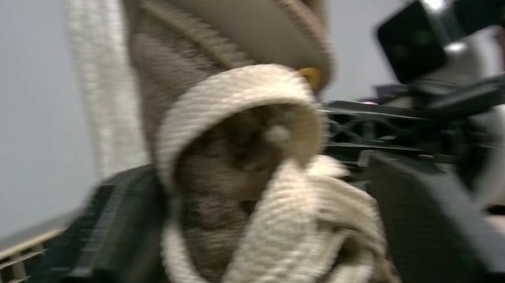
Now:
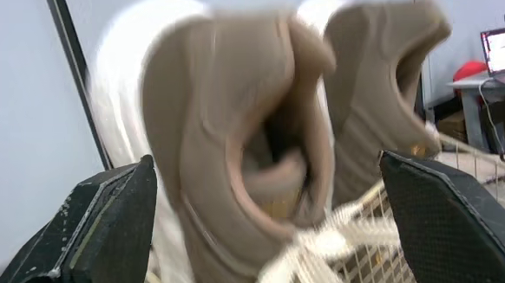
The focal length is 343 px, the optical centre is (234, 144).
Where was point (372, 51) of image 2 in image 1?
hidden
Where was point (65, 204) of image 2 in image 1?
on the gripper
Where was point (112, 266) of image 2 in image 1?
on the gripper
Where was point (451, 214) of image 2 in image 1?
on the gripper
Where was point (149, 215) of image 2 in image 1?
on the gripper
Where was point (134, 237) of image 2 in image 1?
on the gripper
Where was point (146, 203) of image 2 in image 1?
on the gripper
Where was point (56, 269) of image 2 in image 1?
on the gripper
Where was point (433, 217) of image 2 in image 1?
on the gripper
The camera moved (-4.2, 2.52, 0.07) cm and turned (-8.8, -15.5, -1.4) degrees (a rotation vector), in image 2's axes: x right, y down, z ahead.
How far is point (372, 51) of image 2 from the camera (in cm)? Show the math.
Match in image 1: hidden, so can't triangulate
Estimated depth ≈ 22.1 cm
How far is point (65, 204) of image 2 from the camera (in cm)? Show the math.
Match in image 1: it moves with the camera, so can't triangulate
Estimated depth ≈ 7.0 cm
